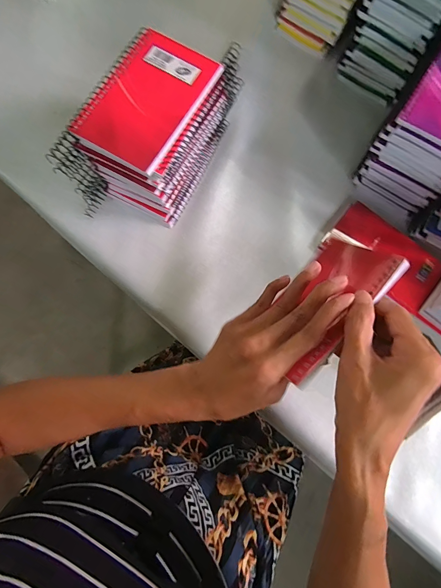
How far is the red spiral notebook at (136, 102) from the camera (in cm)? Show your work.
Endpoints: (185, 46), (106, 156)
True span ≈ 12.3 cm
Apparent span = √((185 - 106)² + (156 - 46)²) = 135 px
Focal length ≈ 320 px
Depth = focal length · true span / apparent span = 320 · 12.3 / 135 = 29.2 cm
